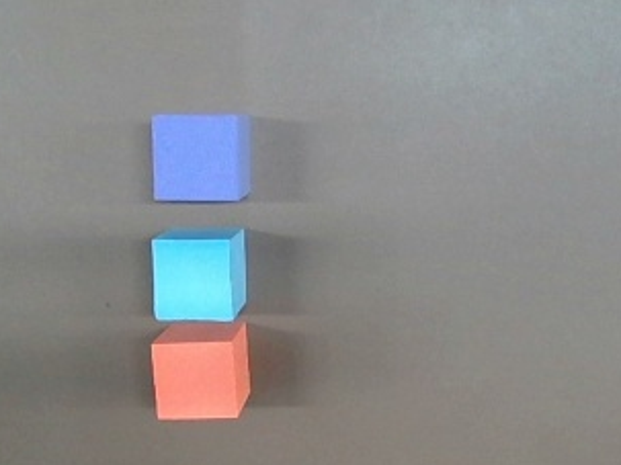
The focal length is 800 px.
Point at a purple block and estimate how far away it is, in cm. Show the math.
Position in the image: (201, 160)
Edges: (152, 158), (251, 158)
Size in the image = 251 - 152 = 99 px
True size ~ 6.9 cm
Depth = focal length * true size / size in the image = 800 * 6.9 / 99 = 55.8 cm
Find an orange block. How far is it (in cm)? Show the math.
Position in the image: (201, 371)
Edges: (152, 374), (250, 369)
Size in the image = sqrt((250 - 152)**2 + (374 - 369)**2) = 98 px
True size ~ 7.5 cm
Depth = focal length * true size / size in the image = 800 * 7.5 / 98 = 61.2 cm
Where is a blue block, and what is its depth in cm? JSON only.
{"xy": [197, 275], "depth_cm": 57.7}
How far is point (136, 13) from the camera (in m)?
0.598
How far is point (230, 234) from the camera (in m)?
0.601
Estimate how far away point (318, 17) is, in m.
0.593
